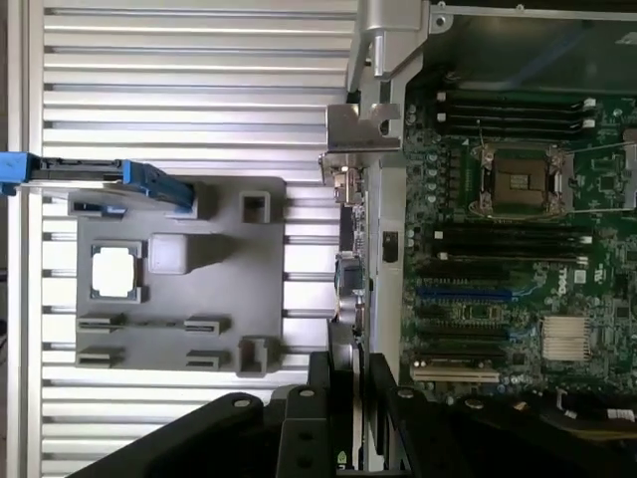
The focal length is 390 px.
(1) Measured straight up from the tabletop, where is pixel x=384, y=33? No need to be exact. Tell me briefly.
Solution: Its height is 17 cm.
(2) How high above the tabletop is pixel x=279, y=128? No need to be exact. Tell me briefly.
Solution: Its height is 0 cm.
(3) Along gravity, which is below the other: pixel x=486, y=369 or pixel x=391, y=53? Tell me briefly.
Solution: It's pixel x=486, y=369.
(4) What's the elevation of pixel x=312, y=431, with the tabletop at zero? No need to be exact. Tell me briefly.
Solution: It's 33 cm up.
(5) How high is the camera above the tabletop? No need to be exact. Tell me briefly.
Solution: The camera is at 42 cm.
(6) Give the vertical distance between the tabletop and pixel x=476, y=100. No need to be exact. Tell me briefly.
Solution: It's 2 cm up.
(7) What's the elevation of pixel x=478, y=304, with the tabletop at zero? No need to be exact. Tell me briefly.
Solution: Its height is 2 cm.
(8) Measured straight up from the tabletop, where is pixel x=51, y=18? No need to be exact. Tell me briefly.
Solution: It's 0 cm up.
